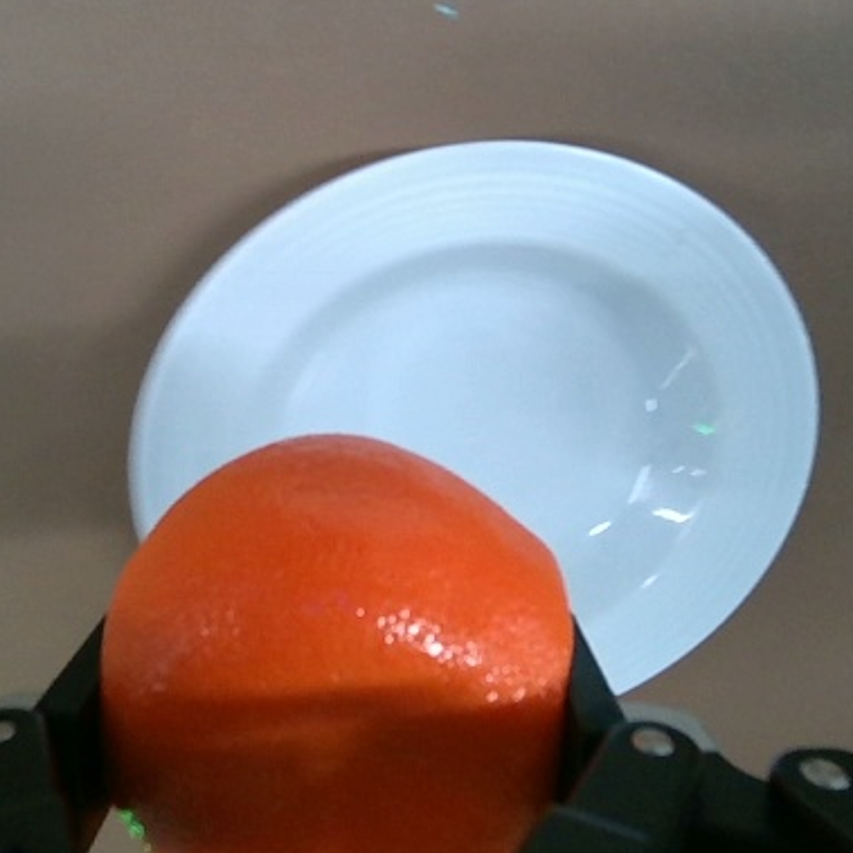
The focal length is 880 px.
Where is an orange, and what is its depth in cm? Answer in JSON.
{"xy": [338, 638], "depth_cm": 12.0}
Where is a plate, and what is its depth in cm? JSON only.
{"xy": [534, 313], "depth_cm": 28.4}
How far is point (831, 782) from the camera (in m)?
0.101
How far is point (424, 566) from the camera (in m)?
0.127
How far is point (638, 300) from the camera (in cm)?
27.9
